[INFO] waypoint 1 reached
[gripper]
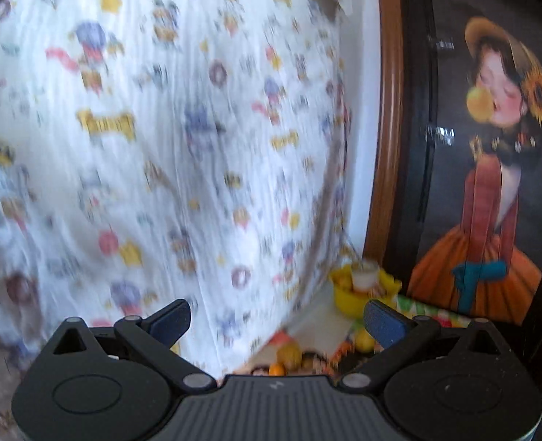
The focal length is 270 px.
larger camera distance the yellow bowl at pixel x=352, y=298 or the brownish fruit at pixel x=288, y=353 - The yellow bowl
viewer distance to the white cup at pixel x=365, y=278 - 0.69 m
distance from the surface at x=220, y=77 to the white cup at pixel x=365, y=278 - 0.60 m
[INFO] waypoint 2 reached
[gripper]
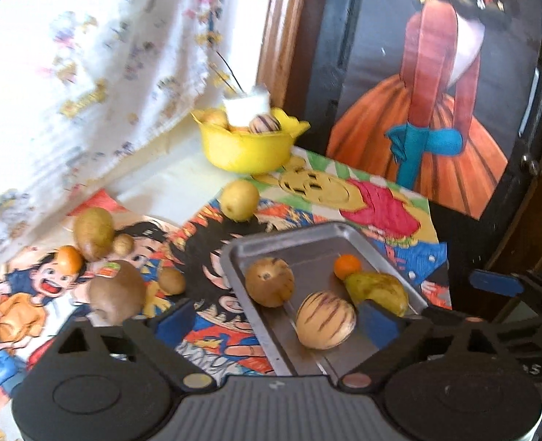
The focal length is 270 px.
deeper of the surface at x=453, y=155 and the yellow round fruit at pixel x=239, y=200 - The surface at x=453, y=155
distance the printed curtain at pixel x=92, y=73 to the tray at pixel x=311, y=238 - 0.35 m
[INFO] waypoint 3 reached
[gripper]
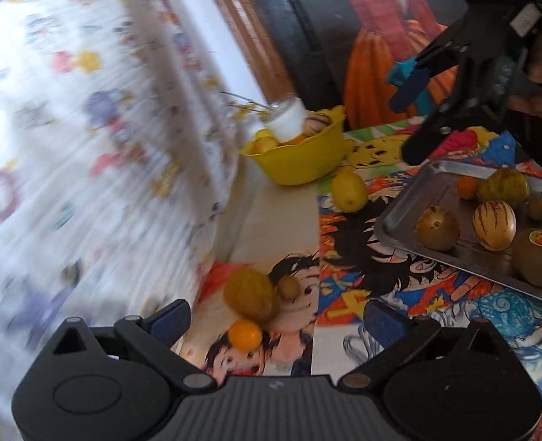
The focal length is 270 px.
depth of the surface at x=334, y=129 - 0.43 m
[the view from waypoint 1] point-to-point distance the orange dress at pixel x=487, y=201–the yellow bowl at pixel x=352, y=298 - 0.66 m
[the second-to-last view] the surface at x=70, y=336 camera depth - 0.07 m
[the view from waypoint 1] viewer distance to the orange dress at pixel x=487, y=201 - 0.77 m
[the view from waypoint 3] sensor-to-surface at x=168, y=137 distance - 0.27 m
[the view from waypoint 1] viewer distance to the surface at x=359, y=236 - 0.87 m
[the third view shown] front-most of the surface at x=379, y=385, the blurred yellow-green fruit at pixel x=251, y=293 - The surface at x=379, y=385
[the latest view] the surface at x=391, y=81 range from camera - 0.71 m
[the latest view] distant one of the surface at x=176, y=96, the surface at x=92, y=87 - The surface at x=176, y=96
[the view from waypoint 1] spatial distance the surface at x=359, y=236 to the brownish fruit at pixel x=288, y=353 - 0.49 m
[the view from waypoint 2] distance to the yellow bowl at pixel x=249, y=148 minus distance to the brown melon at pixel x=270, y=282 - 0.19 m
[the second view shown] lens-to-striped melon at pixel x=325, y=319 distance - 0.21 m
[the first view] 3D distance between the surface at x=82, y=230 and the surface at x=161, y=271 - 0.11 m
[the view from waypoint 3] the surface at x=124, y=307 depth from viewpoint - 0.17 m
